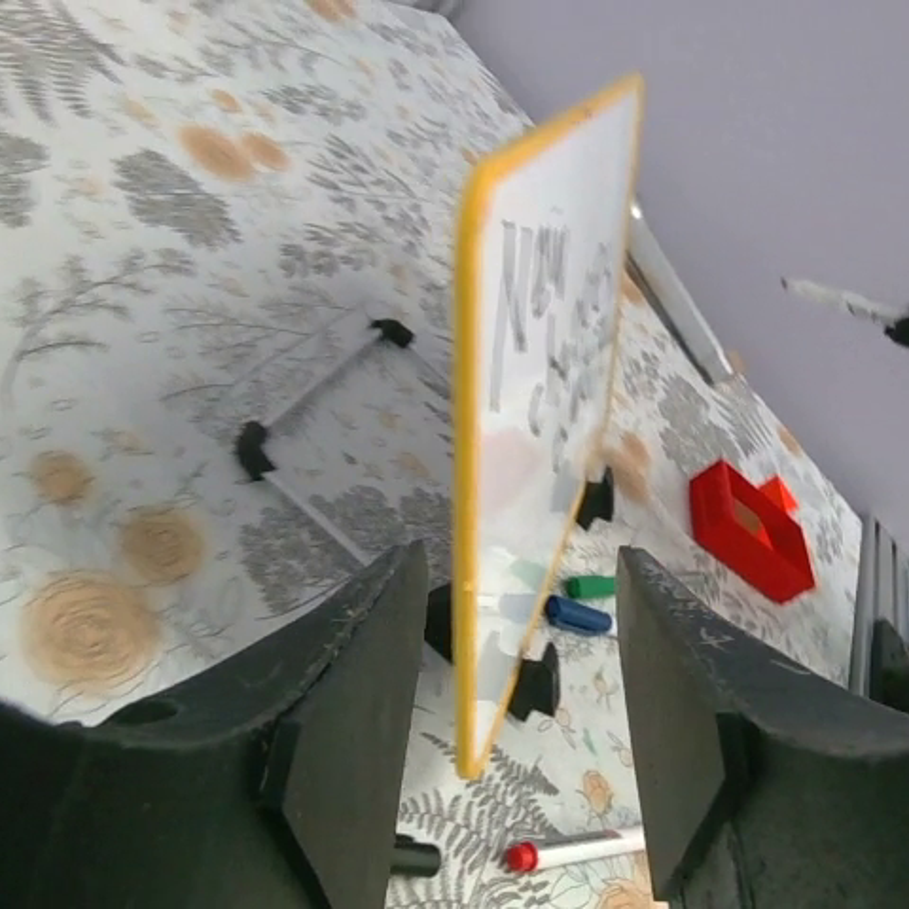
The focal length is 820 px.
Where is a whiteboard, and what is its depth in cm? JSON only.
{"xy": [514, 336], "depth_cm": 23.8}
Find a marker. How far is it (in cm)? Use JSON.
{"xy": [536, 853], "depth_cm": 30.6}
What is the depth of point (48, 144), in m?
0.352
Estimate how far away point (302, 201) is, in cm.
46.8
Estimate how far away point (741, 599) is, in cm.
57.0
